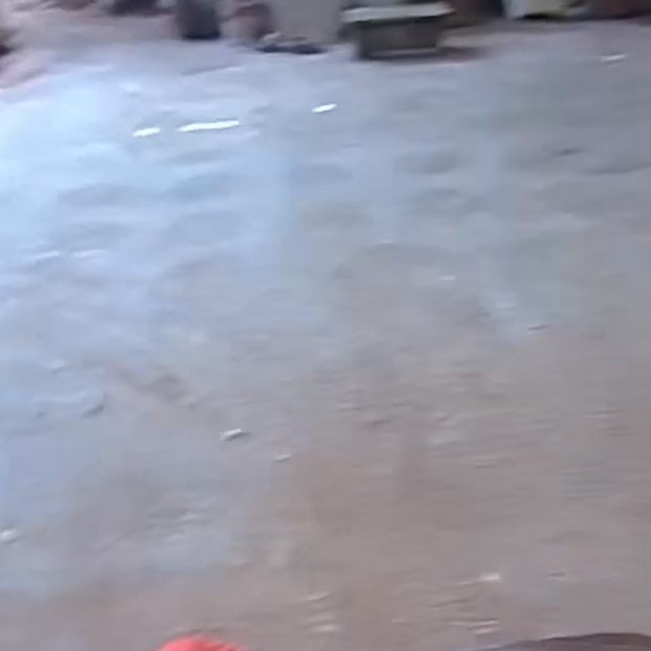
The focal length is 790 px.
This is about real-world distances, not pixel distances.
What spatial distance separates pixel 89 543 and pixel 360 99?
6.006 ft

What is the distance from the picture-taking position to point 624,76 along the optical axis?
2.427m

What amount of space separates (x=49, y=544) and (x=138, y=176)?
4.232 ft

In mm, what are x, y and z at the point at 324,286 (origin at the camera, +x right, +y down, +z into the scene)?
(-1, -69, 1507)

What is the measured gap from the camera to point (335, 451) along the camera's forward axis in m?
1.096

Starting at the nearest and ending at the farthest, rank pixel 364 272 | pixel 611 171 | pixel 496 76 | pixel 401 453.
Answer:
pixel 401 453 → pixel 364 272 → pixel 611 171 → pixel 496 76

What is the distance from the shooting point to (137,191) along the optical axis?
78.43 inches

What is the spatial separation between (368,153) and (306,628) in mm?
1499

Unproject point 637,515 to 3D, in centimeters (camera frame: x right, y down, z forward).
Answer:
(38.7, 23.6, 95.2)

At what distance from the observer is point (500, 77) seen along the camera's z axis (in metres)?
2.505

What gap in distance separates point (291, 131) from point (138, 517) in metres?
1.492

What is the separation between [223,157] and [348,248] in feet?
2.193

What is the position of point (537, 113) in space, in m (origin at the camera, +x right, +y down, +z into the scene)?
(0.574, -0.562, 2.238)

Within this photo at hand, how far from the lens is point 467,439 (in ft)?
3.712

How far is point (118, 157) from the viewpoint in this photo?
221.8 centimetres

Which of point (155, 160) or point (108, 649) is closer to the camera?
point (108, 649)

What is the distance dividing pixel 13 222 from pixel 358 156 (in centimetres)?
86.5

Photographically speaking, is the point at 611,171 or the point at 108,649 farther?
the point at 611,171

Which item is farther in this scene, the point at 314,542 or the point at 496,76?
the point at 496,76

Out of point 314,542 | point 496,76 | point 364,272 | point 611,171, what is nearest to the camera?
point 314,542

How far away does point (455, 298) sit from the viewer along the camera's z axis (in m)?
1.470

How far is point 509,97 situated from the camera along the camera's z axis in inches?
92.60

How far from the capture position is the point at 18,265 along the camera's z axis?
165.0cm
